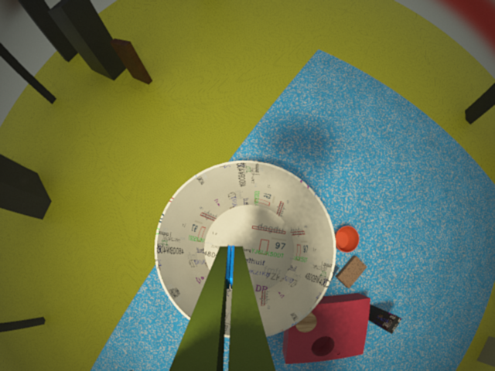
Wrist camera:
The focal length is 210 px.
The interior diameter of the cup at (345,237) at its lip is 5.3cm.
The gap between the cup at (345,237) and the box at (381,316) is 15.1cm.
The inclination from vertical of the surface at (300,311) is 5 deg.
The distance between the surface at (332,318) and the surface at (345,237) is 17.8cm.
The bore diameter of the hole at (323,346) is 4.8cm.
